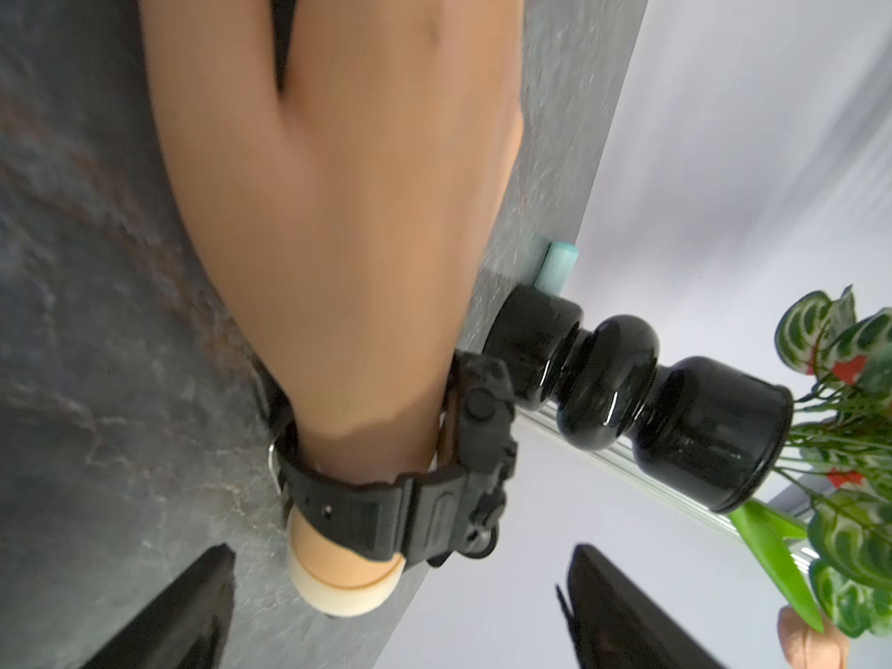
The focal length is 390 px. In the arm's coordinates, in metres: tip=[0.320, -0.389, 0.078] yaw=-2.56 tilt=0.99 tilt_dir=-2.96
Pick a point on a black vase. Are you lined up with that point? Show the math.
Black vase: pixel (631, 398)
Where the gripper would land if lowered straight down: (366, 543)
Offset right in the picture ≈ 0.206 m
Offset up in the picture ≈ -0.120 m (as if seen from straight overhead; perspective puts the point's pixel above the landing spot)
Picture right, in the arm's axes = (cos(yaw), sin(yaw)) = (cos(-2.56), sin(-2.56)) = (-0.836, -0.549)
Picture up, in the arm's axes = (-sin(yaw), cos(yaw)) = (0.549, -0.836)
Move = offset right × picture right + offset up × picture up = 0.206 × (-0.836, -0.549) + (-0.120) × (0.549, -0.836) = (-0.238, -0.013) m
Target = tip + move = (0.320, -0.389) + (-0.238, -0.013) = (0.082, -0.402) m
Length of the move = √((-0.238)² + (-0.013)²) = 0.238 m
Lined up (within 0.02 m)? 0.238 ≥ 0.02, so no
